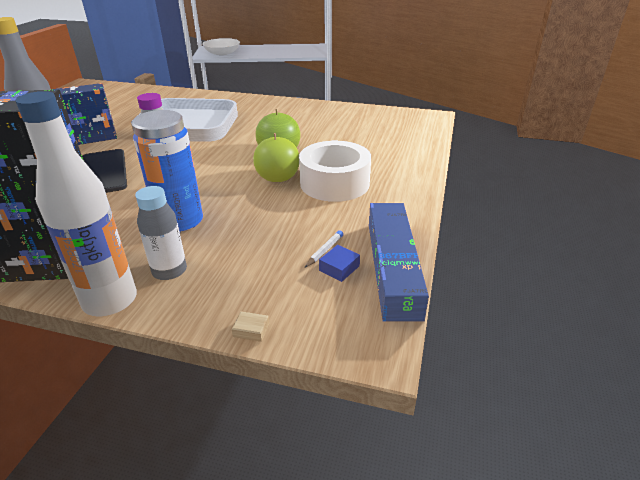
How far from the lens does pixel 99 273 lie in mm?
483

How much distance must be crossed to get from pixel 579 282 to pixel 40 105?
1800mm

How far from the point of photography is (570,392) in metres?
1.35

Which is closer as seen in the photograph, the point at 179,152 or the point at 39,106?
the point at 39,106

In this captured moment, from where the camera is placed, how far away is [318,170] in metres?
0.68

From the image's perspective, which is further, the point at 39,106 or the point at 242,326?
the point at 242,326

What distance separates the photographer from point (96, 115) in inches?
33.58

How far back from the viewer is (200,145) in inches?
33.98

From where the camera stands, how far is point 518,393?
1345mm

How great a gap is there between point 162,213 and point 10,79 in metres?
0.39

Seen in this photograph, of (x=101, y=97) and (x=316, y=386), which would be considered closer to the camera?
(x=316, y=386)

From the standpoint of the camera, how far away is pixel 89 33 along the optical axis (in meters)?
4.96

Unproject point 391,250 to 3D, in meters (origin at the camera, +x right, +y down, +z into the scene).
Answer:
(0.082, 0.012, 0.542)

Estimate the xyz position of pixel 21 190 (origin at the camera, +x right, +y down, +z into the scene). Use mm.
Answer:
(-310, -51, 491)

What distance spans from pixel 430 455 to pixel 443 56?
8.376ft

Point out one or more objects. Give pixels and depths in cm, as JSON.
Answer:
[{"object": "phone", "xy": [108, 168], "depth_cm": 77.5}, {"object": "pencil", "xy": [324, 248], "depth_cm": 59.4}]

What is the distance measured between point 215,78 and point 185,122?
2.99 meters

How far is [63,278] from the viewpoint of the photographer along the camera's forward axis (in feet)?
1.84
